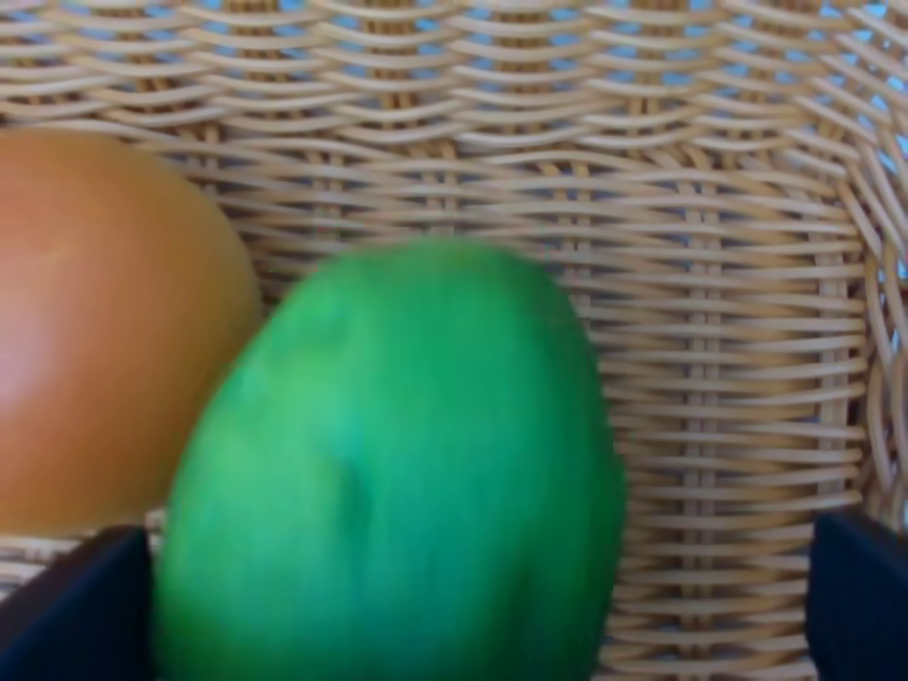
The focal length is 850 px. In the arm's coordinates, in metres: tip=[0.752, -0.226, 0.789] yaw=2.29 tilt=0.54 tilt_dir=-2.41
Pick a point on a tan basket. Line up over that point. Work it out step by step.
Tan basket: at (698, 156)
Spot straight below the gripper: (485, 565)
Gap right in the picture ≈ 0.045 m
Gap up in the picture ≈ 0.075 m
Picture right, in the arm's axes = (cos(yaw), sin(yaw)) = (cos(2.29), sin(2.29)) = (-0.659, 0.752)
Picture up, in the arm's axes = (-sin(yaw), cos(yaw)) = (-0.752, -0.659)
Move = gap right × picture right + gap up × picture up = 0.045 × (-0.659, 0.752) + 0.075 × (-0.752, -0.659) = (-0.086, -0.016) m
New position = tip + move = (0.752, -0.226) + (-0.086, -0.016) = (0.666, -0.242) m
Length of the move = √((-0.086)² + (-0.016)²) = 0.087 m
Lined up before moving (within 0.02 m)? 0.087 ≥ 0.02, so no
